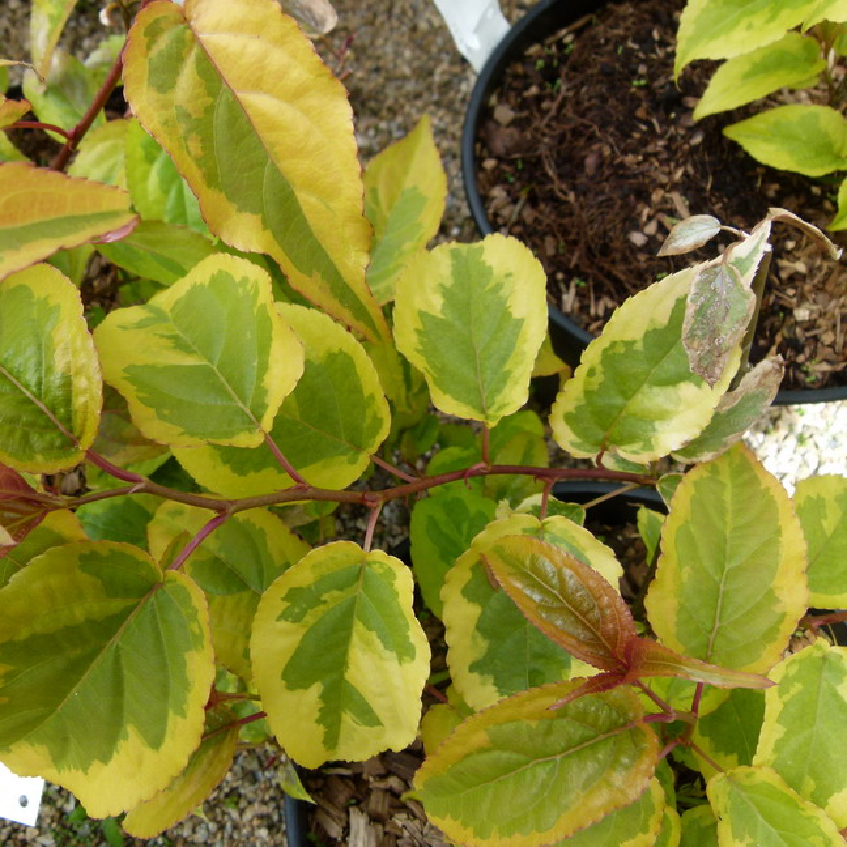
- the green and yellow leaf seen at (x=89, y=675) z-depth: 270mm
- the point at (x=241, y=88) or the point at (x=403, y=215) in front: the point at (x=241, y=88)
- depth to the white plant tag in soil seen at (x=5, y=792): 380mm
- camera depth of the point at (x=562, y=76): 510mm
